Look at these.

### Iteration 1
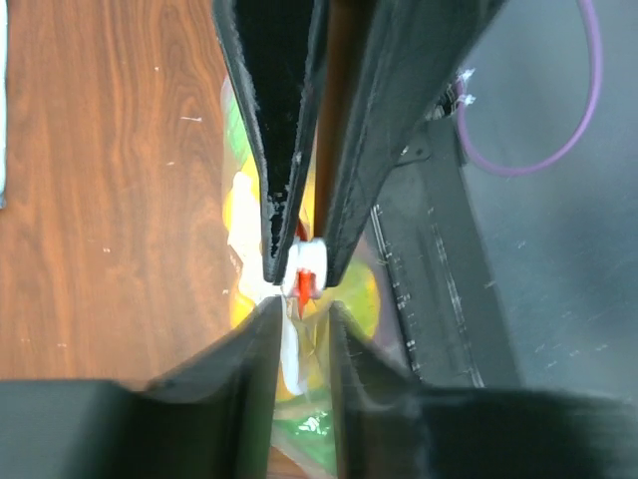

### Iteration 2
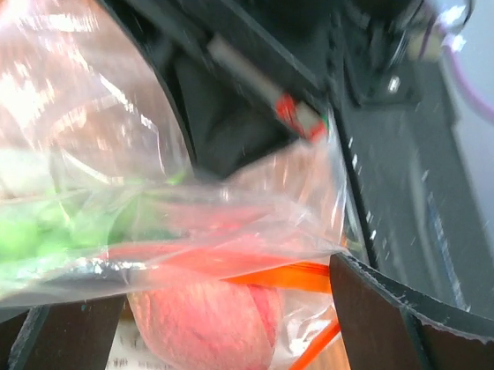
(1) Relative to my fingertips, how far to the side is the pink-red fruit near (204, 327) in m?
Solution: 0.011 to the left
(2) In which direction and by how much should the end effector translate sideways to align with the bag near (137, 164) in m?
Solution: 0.058 to the left
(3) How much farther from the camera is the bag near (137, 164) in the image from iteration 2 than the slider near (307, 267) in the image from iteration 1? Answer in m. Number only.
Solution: 0.112
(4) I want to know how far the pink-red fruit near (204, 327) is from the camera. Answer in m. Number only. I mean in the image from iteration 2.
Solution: 0.151
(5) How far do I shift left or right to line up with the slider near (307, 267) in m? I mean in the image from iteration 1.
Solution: 0.004 to the right
